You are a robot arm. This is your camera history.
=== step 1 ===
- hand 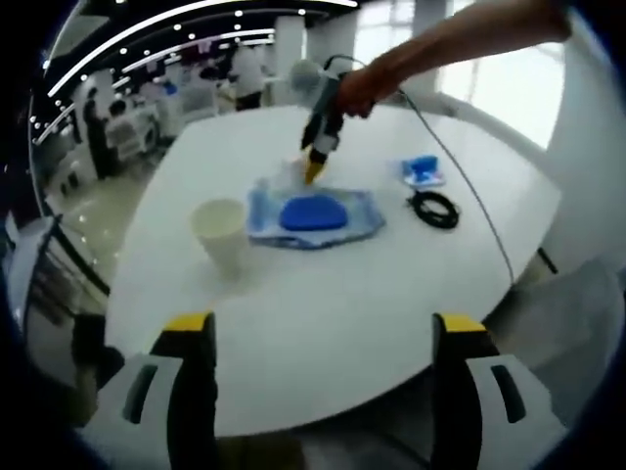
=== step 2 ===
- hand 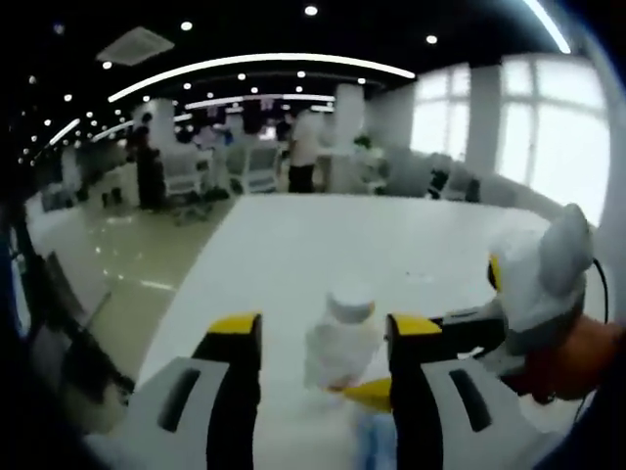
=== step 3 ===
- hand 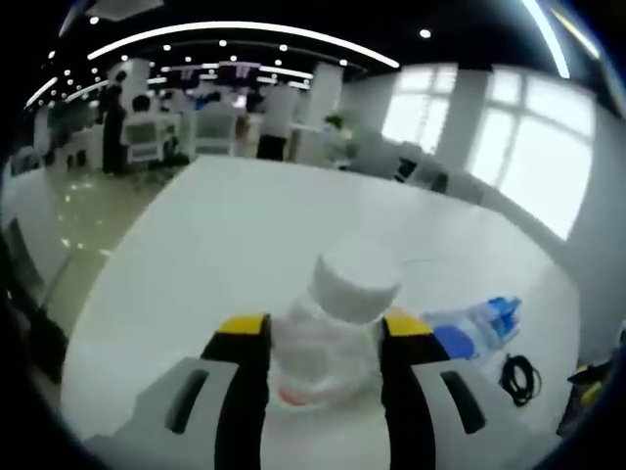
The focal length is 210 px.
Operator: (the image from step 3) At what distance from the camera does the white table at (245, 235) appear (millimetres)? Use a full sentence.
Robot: The white table at (245, 235) has a depth from the camera of 349 mm.
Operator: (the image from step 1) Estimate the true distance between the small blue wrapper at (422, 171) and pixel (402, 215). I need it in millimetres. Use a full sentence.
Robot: Measured point to point, the small blue wrapper at (422, 171) and pixel (402, 215) are 184 mm apart.
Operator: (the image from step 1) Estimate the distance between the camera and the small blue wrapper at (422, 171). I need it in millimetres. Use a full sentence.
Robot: The distance from the camera to the small blue wrapper at (422, 171) is 454 mm.
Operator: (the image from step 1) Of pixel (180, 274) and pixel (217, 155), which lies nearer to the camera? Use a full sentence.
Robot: Of pixel (180, 274) and pixel (217, 155), the lower depth value goes to pixel (180, 274).
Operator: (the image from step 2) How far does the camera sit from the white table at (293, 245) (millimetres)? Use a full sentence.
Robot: The white table at (293, 245) lies at roughly 511 mm from the camera.
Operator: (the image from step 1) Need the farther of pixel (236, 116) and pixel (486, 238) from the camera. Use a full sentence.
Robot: Comparing pixel (486, 238) and pixel (236, 116), the more distant object is pixel (236, 116).
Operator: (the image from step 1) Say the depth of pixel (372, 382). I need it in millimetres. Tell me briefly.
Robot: The z-distance from the camera to pixel (372, 382) is 167 mm.
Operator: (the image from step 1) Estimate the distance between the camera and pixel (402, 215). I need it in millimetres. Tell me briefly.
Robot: The depth of pixel (402, 215) is 355 mm.
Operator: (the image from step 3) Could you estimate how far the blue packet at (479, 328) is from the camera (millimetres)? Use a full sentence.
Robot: The estimated depth of the blue packet at (479, 328) from the camera is 236 mm.
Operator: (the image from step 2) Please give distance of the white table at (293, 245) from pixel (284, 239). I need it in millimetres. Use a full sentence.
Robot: The distance from the white table at (293, 245) to pixel (284, 239) is 38 mm.
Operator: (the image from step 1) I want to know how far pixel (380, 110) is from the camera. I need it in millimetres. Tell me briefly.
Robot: Pixel (380, 110) lies at roughly 1029 mm from the camera.
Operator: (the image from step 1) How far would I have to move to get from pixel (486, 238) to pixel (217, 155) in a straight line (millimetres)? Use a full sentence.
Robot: In the real scene, pixel (486, 238) and pixel (217, 155) are separated by 689 mm, point to point.
